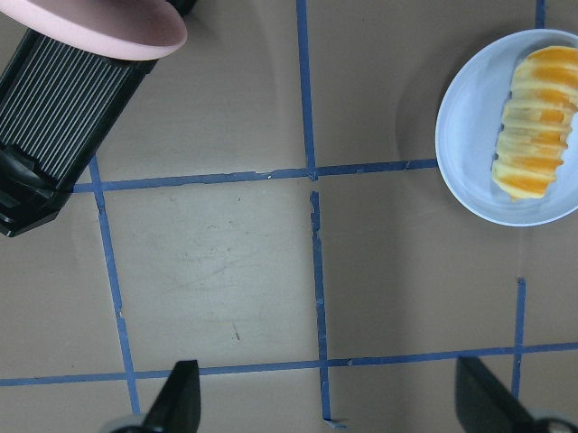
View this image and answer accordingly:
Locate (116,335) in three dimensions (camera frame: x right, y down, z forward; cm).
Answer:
(-21.3, 14.2, 50.8)

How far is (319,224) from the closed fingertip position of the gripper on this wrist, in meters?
0.322

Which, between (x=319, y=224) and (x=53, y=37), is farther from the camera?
(x=319, y=224)

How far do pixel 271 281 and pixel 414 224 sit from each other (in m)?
0.179

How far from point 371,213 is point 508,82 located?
0.197m

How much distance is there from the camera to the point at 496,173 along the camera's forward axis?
43.7 cm

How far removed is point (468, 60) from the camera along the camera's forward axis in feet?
1.434

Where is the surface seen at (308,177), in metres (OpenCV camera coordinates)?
(0.019, -0.046, 0.465)

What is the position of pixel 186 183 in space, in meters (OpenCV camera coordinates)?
(-0.116, -0.038, 0.465)

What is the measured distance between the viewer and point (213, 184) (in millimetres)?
466

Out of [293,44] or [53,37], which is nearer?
[53,37]

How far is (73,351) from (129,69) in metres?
0.342

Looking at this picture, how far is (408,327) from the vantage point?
0.508 metres

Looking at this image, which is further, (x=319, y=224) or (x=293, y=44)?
(x=319, y=224)

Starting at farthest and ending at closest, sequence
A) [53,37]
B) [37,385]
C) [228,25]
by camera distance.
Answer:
[37,385] → [228,25] → [53,37]

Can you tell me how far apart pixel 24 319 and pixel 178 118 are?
0.308 meters

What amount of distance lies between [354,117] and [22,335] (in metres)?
0.470

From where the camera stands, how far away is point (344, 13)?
1.396 feet

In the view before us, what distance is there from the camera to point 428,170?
1.522 feet

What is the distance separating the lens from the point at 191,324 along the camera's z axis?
505 mm

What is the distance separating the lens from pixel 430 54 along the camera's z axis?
0.435m

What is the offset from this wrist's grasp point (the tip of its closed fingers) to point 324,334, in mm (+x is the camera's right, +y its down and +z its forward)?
(28, 84, 349)

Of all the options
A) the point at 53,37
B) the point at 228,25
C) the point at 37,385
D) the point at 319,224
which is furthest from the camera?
the point at 37,385

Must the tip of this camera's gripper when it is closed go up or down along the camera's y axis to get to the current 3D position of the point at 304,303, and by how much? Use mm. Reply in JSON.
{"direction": "down", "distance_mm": 45}

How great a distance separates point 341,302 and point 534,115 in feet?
0.930

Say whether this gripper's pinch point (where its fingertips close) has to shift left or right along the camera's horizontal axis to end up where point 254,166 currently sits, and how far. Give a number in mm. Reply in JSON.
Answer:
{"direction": "left", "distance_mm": 53}

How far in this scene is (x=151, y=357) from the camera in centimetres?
51.5
